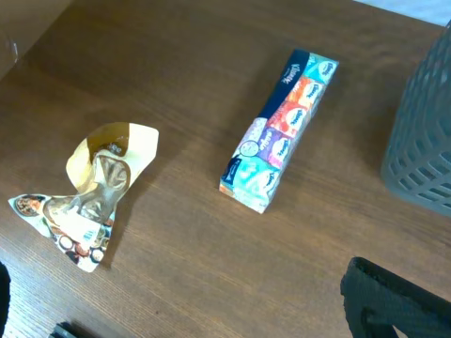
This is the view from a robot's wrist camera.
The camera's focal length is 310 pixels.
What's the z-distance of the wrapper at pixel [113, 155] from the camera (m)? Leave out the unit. 0.439
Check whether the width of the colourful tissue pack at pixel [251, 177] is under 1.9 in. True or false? False
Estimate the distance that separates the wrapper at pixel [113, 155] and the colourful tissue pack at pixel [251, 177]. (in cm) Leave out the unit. 19.7
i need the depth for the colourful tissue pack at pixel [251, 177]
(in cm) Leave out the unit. 40.0
